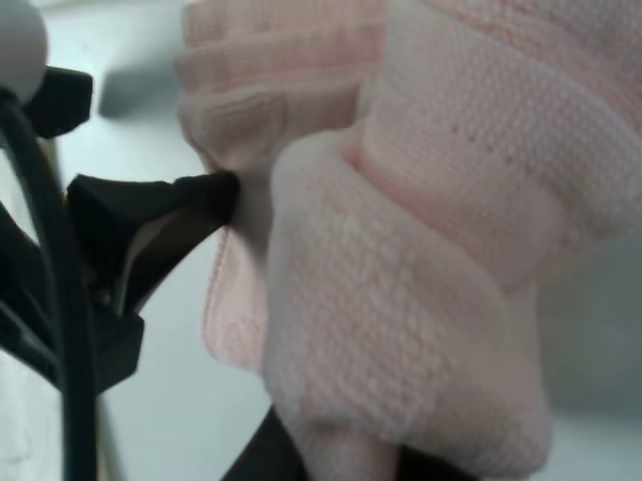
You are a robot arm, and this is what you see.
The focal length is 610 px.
- how far is it the spot at pixel 169,350 to the spot at pixel 133,26
Answer in cm.
- roughly 14.4 cm
- Which is further off, the spot at pixel 605,354 or the spot at pixel 53,55?
- the spot at pixel 53,55
- Please determine whether the spot at pixel 133,26 is closer to the camera than the spot at pixel 204,426.
- yes
- So how far away from us is the spot at pixel 166,303 in this picture, in cm?
- roughly 27.9 cm
- Based on this photo, what's the distance between the spot at pixel 605,354 and the spot at pixel 166,303, in cm?
- roughly 18.3 cm
- What depth does the camera see the spot at pixel 224,395 at, in cm?
- roughly 28.1 cm
- Tell me the distance from the viewpoint to the spot at pixel 169,350. Answer in cm.
- roughly 29.0 cm
